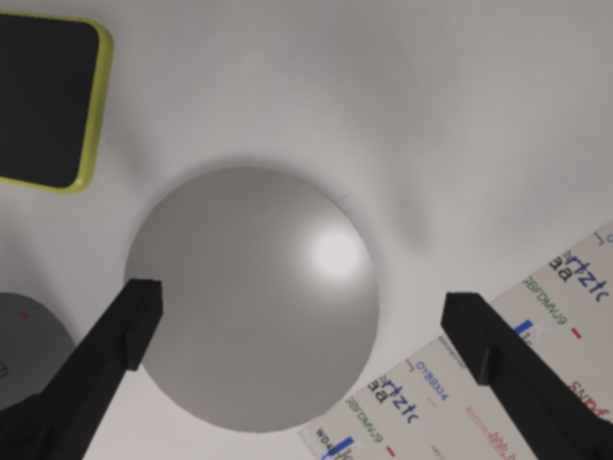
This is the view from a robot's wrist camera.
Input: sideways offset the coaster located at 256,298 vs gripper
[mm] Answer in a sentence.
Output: The off-center distance of the coaster located at 256,298 from the gripper centerline is 15 mm to the left.
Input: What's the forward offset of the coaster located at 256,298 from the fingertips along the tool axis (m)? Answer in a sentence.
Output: Moving straight along its axis, the tool tip reaches the level of the coaster located at 256,298 after 0.025 m.
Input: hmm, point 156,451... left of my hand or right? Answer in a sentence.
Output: With the gripper as reference, point 156,451 sits to the left.
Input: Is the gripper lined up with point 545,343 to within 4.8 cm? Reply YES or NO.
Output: NO.
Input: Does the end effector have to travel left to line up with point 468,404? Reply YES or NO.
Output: NO.
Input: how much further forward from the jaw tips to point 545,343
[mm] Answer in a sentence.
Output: The forward distance from the fingertips along the gripper's pointing direction to point 545,343 is 9 mm.
